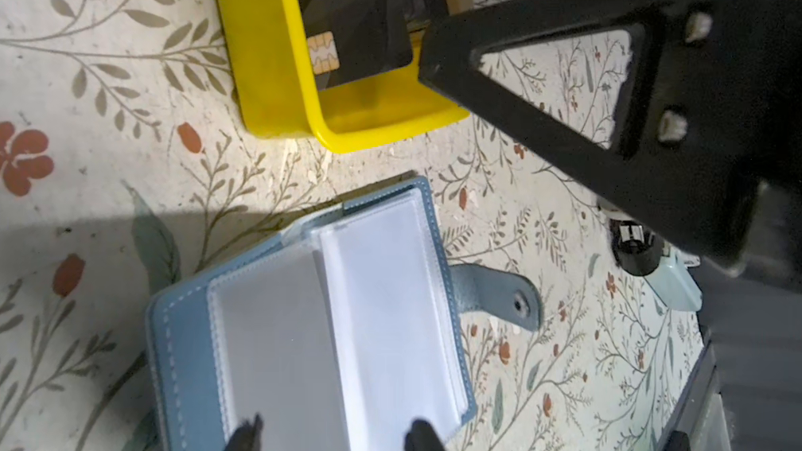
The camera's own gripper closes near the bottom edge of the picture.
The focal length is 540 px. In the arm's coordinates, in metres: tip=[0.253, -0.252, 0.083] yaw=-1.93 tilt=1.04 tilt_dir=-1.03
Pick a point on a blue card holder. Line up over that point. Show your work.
Blue card holder: pixel (364, 337)
Spot straight below the gripper: (142, 405)
Offset right in the picture ~ 0.077 m
Offset up in the picture ~ 0.013 m
Picture right, in the arm's axes = (cos(yaw), sin(yaw)) = (cos(-1.93), sin(-1.93)) = (-0.352, -0.936)
Picture up, in the arm's axes = (-sin(yaw), cos(yaw)) = (0.936, -0.352)
Move = offset right * picture right + offset up * picture up = 0.077 * (-0.352, -0.936) + 0.013 * (0.936, -0.352) = (-0.015, -0.077) m
Goal = tip + move = (0.253, -0.252) + (-0.015, -0.077) = (0.238, -0.329) m
Distance to move = sqrt((-0.015)**2 + (-0.077)**2) = 0.078 m
Lined up to begin with (within 0.02 m)? 0.078 >= 0.02, so no
